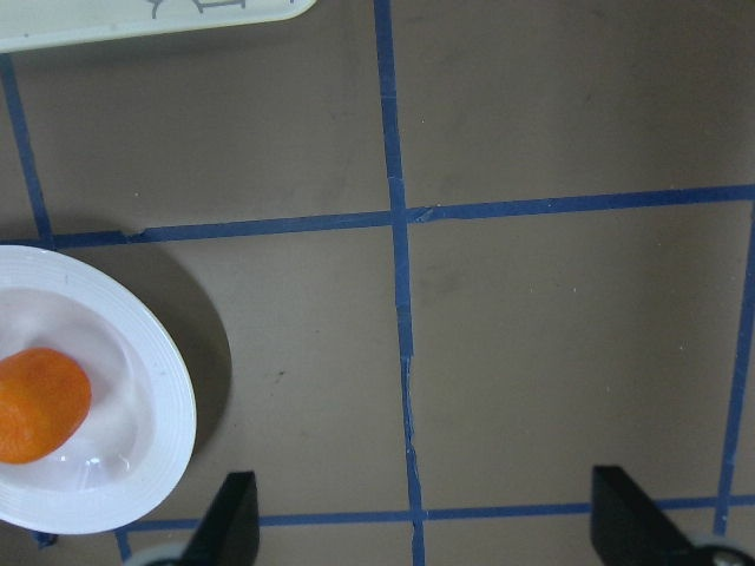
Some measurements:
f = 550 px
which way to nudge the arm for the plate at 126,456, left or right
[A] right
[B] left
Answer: [B]
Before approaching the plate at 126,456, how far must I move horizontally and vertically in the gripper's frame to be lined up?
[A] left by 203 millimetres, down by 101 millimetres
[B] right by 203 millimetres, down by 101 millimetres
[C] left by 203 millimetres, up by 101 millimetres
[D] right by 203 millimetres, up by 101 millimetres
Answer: [A]
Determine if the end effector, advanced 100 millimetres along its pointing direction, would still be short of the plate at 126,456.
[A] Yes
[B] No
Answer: [A]
